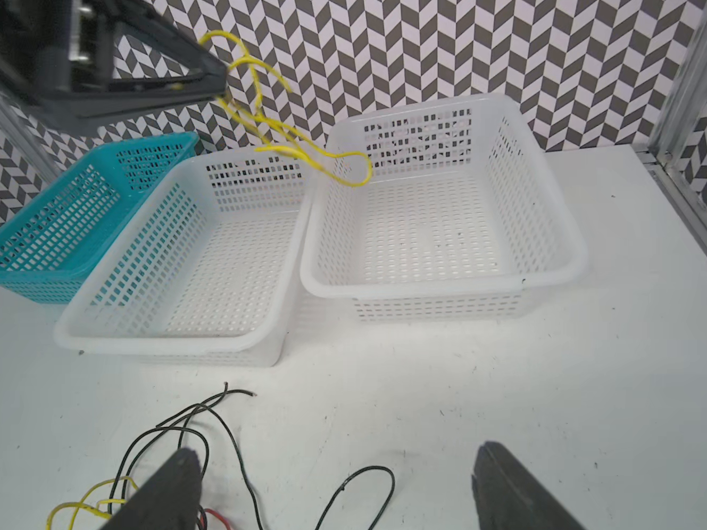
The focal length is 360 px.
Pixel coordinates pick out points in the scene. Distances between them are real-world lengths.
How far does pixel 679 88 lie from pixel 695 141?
7.3cm

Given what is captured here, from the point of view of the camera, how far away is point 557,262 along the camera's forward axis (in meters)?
0.362

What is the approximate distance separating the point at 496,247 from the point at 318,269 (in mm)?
230

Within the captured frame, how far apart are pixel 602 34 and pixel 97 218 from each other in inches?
34.90

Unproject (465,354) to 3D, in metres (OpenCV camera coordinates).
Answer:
(0.115, 0.087, 0.388)

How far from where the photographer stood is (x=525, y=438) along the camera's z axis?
1.065ft

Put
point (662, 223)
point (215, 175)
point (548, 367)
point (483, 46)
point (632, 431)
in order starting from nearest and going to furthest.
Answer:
point (632, 431) → point (548, 367) → point (662, 223) → point (483, 46) → point (215, 175)

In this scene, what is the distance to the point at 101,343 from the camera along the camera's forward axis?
353 mm

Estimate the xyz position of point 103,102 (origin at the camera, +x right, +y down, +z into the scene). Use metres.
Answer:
(-0.134, -0.082, 0.177)

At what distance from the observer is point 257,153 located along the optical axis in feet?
1.805

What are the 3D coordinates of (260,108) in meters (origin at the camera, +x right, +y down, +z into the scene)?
(-0.163, -0.259, 0.613)

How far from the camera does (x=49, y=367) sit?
50.0cm

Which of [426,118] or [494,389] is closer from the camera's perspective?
[494,389]

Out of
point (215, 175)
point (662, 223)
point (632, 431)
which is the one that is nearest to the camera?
point (632, 431)

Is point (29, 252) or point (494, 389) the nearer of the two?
point (494, 389)

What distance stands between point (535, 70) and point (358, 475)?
1.803ft

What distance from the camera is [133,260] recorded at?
467 millimetres

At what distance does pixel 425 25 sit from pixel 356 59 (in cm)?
10.3

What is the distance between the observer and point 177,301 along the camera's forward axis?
0.522 metres

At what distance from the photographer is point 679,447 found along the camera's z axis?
30.3cm

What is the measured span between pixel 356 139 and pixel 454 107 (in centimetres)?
14.8

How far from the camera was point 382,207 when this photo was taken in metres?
0.573
